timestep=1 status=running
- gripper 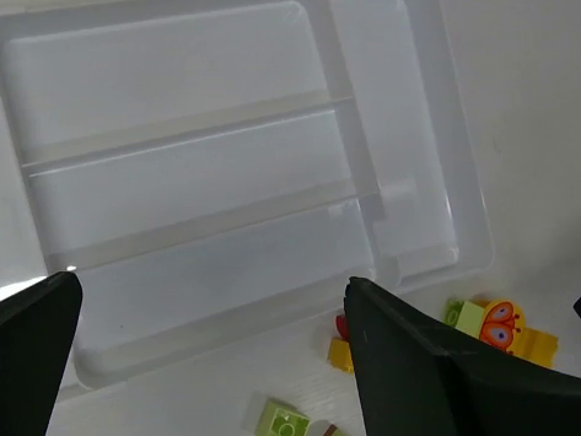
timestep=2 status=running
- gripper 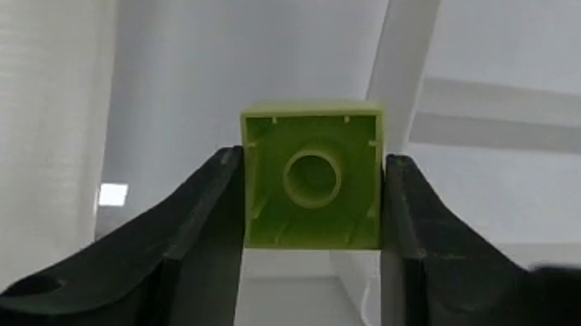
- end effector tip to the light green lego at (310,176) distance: 0.1 inches
